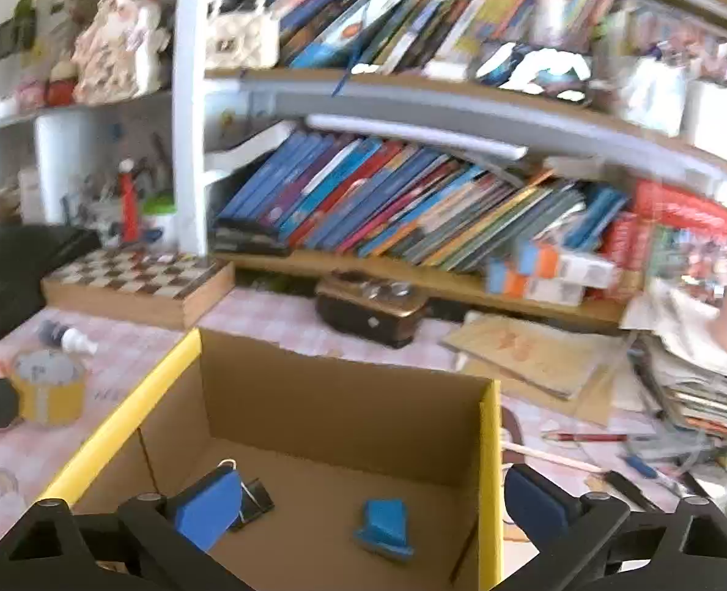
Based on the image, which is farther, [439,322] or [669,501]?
[439,322]

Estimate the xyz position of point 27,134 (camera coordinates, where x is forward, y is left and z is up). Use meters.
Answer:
(0.956, 0.916, 0.484)

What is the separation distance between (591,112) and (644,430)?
390mm

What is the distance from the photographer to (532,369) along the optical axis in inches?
20.40

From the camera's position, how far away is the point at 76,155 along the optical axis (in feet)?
2.71

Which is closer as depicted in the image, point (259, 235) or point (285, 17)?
point (285, 17)

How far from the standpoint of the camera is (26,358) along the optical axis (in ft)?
1.23

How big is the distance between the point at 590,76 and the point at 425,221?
325mm

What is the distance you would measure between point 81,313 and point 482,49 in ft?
2.19

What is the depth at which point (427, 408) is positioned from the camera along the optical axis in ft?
1.06

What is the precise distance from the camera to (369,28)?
57.7 cm

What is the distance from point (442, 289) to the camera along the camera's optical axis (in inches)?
25.39

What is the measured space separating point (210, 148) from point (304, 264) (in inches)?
9.73

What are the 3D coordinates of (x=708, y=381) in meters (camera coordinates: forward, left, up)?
(0.415, -0.402, -0.084)

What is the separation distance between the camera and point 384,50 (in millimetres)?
591

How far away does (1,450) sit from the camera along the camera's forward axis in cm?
33.0

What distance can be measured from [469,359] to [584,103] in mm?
361

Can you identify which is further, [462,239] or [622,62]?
[462,239]

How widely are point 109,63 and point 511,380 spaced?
2.385ft

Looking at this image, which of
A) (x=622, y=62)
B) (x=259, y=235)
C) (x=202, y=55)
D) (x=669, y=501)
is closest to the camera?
(x=669, y=501)

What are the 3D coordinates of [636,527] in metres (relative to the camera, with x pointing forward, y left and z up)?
(0.066, -0.051, -0.041)

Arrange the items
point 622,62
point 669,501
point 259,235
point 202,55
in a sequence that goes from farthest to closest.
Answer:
point 259,235 → point 202,55 → point 622,62 → point 669,501

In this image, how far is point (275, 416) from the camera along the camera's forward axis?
35.8cm
